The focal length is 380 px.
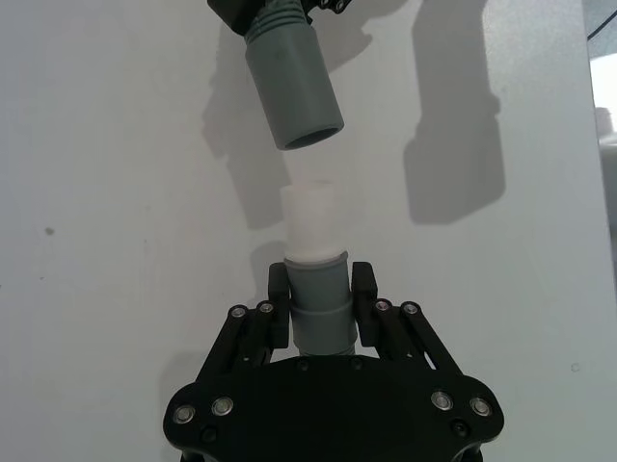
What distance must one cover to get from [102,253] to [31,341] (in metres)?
0.07

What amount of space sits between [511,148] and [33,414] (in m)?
0.32

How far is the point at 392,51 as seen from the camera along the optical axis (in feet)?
0.65

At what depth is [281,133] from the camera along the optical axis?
5.27 inches

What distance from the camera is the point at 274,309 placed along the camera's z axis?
15.3 cm

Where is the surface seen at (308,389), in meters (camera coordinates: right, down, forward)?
(0.000, 0.044, 0.106)

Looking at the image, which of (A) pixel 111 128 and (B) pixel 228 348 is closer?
(B) pixel 228 348

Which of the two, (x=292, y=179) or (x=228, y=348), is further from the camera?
(x=292, y=179)

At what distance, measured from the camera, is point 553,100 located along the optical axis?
195 millimetres

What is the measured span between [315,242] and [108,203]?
0.448 feet

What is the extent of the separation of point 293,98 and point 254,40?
2.2 cm

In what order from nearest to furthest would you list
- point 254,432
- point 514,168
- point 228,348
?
point 254,432 < point 228,348 < point 514,168

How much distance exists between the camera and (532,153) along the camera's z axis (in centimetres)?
20.0

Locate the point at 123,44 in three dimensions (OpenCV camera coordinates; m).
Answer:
(-0.103, -0.105, 0.210)

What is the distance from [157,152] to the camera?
215mm

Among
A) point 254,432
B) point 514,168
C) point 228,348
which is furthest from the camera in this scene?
point 514,168

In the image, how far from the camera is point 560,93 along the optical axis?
0.637 ft

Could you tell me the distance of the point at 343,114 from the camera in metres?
0.21

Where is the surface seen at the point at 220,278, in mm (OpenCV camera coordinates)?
(-51, 27, 221)

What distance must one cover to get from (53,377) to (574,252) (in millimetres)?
314

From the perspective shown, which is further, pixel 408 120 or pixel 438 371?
pixel 408 120

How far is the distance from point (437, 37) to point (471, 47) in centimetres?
1.9

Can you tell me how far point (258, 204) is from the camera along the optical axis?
216mm
